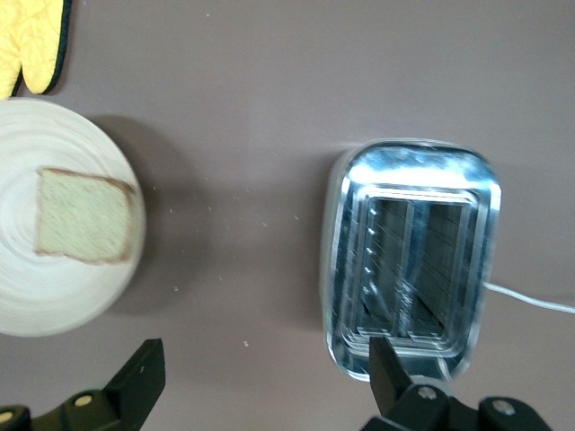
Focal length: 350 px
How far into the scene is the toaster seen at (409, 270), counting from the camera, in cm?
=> 34
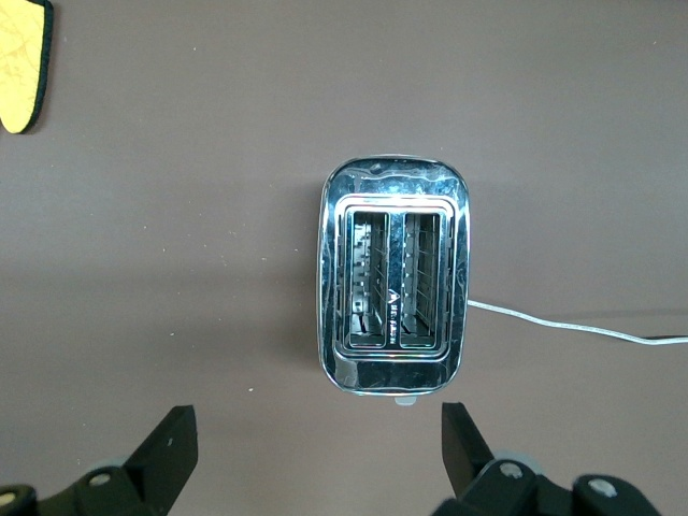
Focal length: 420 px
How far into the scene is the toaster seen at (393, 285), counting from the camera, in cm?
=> 43
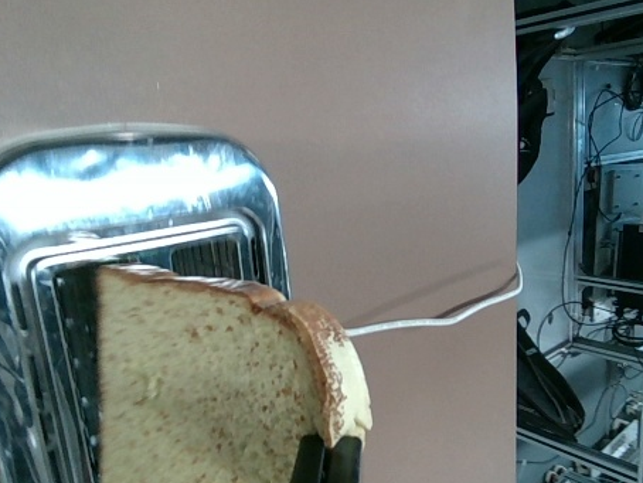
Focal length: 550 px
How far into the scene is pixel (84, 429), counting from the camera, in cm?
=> 25
